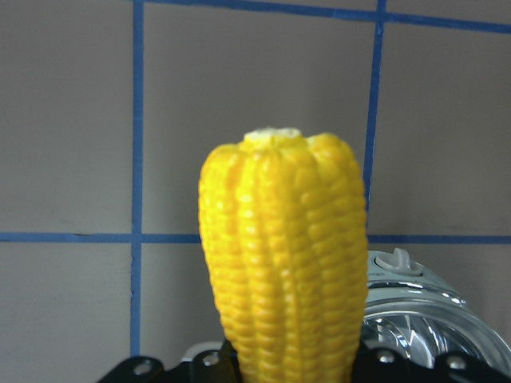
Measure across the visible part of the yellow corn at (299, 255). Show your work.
Actual size ≈ 4.7 cm
Endpoints: (205, 255), (366, 255)
Size in pixels = 366 − 205 = 161 px
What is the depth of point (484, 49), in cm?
40.2
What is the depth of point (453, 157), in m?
0.412
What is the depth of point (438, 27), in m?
0.393
